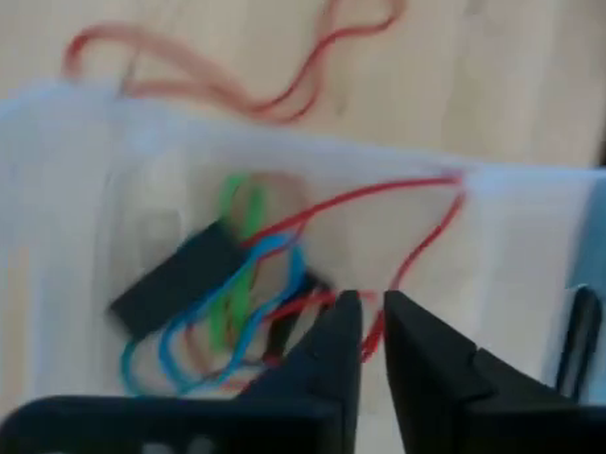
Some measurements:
camera-to-point at (201,81) distance (cm)	17.7
camera range to the point at (174,48) (cm)	17.4
depth to the point at (343,404) (cm)	5.6
distance from the point at (95,147) to the point at (330,161) (cm)	9.6
more distant: the point at (95,147) or the point at (485,248)	point at (485,248)
the point at (473,300) range from camera (cm)	21.2
